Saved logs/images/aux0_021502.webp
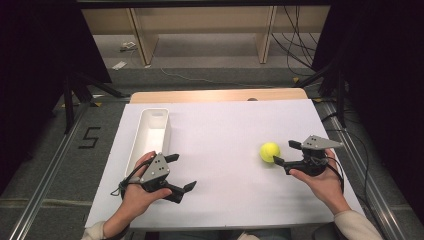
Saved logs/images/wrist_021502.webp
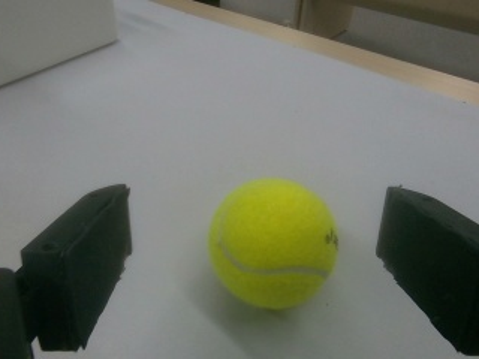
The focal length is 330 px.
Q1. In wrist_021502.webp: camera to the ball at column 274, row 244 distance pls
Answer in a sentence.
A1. The depth is 14.0 cm.

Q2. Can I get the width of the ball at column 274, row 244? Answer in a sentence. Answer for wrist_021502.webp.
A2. That'd be about 6.1 cm.

